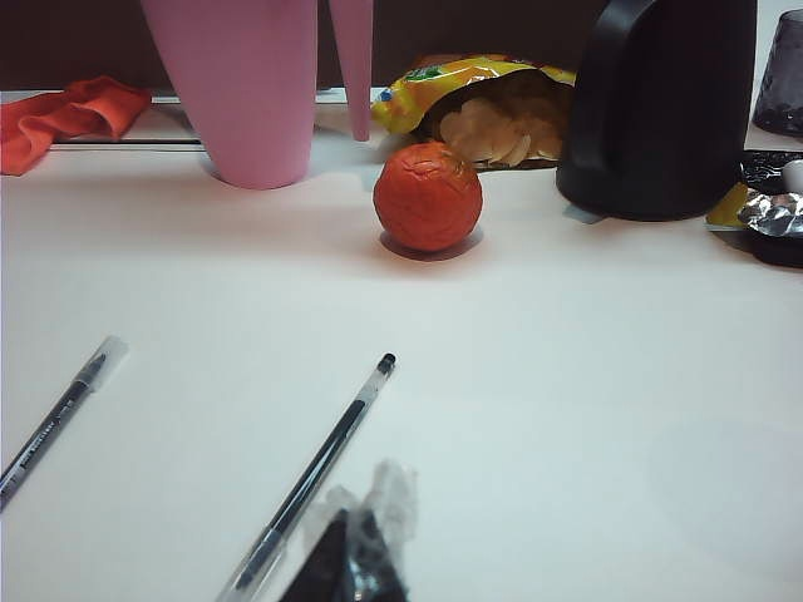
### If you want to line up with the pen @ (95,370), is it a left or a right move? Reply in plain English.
Left for the pen @ (95,370).

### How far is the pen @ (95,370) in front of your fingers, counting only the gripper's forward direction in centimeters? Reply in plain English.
Approximately 18.2 cm.

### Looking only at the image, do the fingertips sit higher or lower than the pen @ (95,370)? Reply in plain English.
The fingertips are lower in the image.

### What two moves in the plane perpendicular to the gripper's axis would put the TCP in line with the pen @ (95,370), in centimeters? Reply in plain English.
It's 16.6 cm left and 11.6 cm down.

